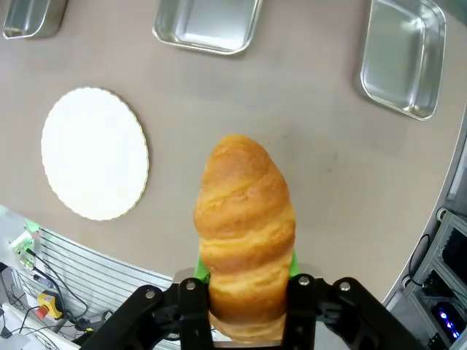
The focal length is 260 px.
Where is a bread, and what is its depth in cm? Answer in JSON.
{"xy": [244, 216], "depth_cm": 10.0}
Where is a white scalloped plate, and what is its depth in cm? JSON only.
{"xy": [95, 149], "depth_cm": 38.5}
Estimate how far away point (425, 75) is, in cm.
29.6
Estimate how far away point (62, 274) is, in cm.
67.5
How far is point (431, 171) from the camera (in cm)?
34.4
